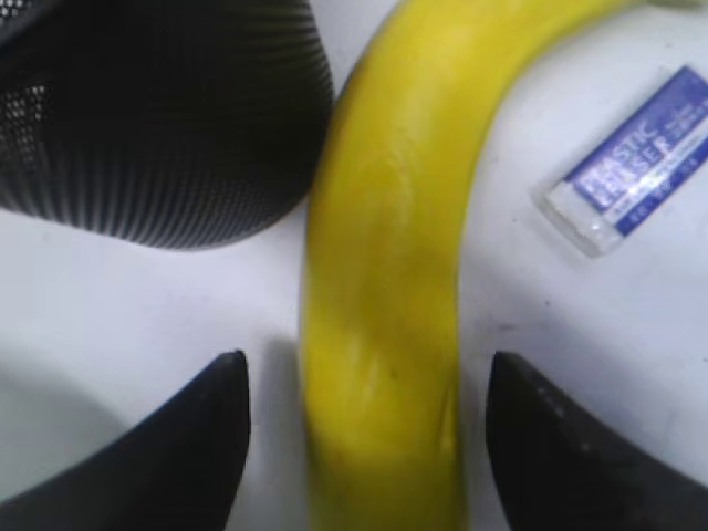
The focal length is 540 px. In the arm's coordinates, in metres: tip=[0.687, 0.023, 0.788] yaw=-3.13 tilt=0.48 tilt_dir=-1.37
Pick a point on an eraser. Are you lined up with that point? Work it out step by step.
Eraser: at (630, 163)
Where the gripper would land: (366, 406)
Offset right in the picture ≈ 0.062 m
Offset up in the picture ≈ 0.056 m
Picture right, in the arm's axes = (cos(yaw), sin(yaw)) = (cos(-3.13), sin(-3.13)) = (-1.000, -0.012)
Picture up, in the arm's axes = (-sin(yaw), cos(yaw)) = (0.012, -1.000)
Move = offset right × picture right + offset up × picture up = 0.062 × (-1.000, -0.012) + 0.056 × (0.012, -1.000) = (-0.061, -0.057) m
Goal = tip + move = (0.687, 0.023) + (-0.061, -0.057) = (0.626, -0.034) m
Length of the move = √((-0.061)² + (-0.057)²) = 0.083 m
Lined up (within 0.02 m)? 0.083 ≥ 0.02, so no
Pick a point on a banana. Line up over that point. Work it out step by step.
Banana: at (387, 278)
Where the gripper would land: (366, 406)
Offset right in the picture ≈ 0.005 m
Offset up in the picture ≈ 0.028 m
Picture right, in the arm's axes = (cos(yaw), sin(yaw)) = (cos(-3.13), sin(-3.13)) = (-1.000, -0.012)
Picture up, in the arm's axes = (-sin(yaw), cos(yaw)) = (0.012, -1.000)
Move = offset right × picture right + offset up × picture up = 0.005 × (-1.000, -0.012) + 0.028 × (0.012, -1.000) = (-0.005, -0.028) m
Goal = tip + move = (0.687, 0.023) + (-0.005, -0.028) = (0.682, -0.005) m
Length of the move = √((-0.005)² + (-0.028)²) = 0.028 m
Lined up before moving (within 0.02 m)? 0.028 ≥ 0.02, so no
